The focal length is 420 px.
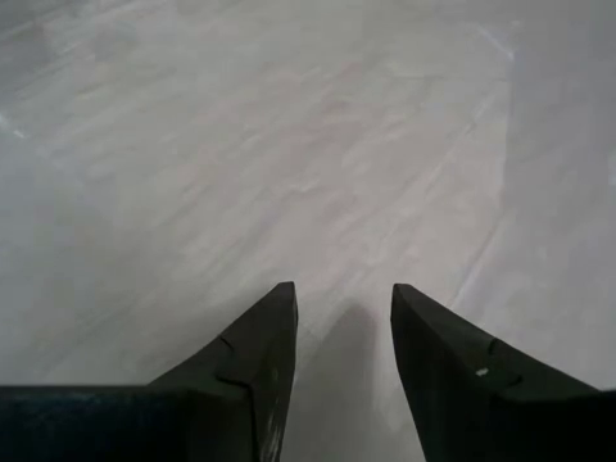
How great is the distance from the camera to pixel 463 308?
16.0 centimetres

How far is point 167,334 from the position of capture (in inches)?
4.85

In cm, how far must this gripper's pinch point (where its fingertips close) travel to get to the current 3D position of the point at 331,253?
4.3

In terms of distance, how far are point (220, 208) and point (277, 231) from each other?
0.072 ft

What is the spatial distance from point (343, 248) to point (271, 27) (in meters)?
0.105

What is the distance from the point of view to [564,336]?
6.66 inches

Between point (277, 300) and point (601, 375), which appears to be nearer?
point (277, 300)

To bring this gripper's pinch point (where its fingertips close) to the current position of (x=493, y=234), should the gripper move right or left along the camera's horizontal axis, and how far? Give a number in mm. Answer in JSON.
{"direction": "right", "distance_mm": 70}

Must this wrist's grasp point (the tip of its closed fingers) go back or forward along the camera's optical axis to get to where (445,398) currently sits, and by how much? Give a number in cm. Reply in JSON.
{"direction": "back", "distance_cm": 3.6}

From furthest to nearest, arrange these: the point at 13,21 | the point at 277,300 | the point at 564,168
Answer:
the point at 564,168
the point at 13,21
the point at 277,300

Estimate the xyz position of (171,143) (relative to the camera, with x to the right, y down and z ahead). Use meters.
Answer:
(-0.050, -0.032, 0.151)

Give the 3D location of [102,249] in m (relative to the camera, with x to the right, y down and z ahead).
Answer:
(-0.064, 0.006, 0.128)

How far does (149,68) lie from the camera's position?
16.0 cm

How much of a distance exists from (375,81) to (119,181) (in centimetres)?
12.0

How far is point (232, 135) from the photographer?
16.0 cm

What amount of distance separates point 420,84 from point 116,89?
136 millimetres

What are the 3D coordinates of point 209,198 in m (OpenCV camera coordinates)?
(-0.034, -0.011, 0.146)

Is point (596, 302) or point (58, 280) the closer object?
point (58, 280)

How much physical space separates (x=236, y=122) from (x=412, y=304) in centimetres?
10.6

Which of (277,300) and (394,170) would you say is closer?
(277,300)

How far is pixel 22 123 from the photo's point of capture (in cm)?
13.6

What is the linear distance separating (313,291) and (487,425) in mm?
86

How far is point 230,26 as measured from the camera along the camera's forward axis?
18.0cm

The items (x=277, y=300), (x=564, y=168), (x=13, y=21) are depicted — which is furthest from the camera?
(x=564, y=168)

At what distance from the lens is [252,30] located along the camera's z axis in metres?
0.180

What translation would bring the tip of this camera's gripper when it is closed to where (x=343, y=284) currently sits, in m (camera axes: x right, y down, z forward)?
(0.003, 0.000, 0.038)

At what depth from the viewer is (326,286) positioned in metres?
0.145
